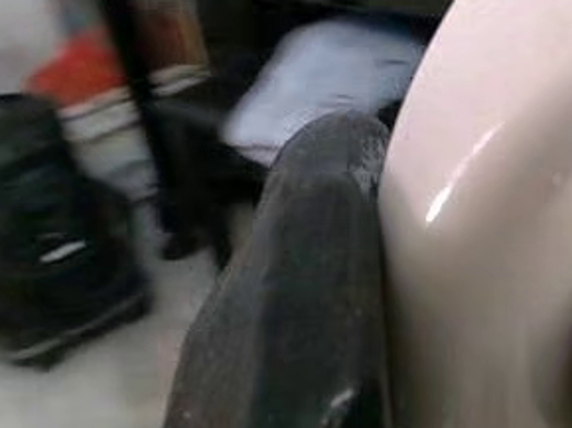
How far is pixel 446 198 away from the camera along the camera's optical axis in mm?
61

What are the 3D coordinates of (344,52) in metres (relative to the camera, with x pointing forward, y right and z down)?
(0.948, 0.071, -0.195)

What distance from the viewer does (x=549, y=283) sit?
0.207ft

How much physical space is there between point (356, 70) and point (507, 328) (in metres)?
0.888

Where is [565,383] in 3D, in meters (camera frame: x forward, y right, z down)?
(0.070, 0.025, 0.015)

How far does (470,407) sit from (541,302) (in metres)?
0.014

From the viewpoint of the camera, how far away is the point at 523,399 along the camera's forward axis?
0.071 metres

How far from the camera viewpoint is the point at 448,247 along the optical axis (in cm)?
6.2

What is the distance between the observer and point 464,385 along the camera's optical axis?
0.071m

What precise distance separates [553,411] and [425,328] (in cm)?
1.6

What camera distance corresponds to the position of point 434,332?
0.224 ft

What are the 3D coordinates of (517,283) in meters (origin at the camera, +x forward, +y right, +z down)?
(0.063, 0.019, 0.006)

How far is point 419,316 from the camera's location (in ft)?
0.224

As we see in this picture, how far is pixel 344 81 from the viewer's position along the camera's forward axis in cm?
92.4

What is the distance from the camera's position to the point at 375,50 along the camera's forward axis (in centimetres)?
94.1
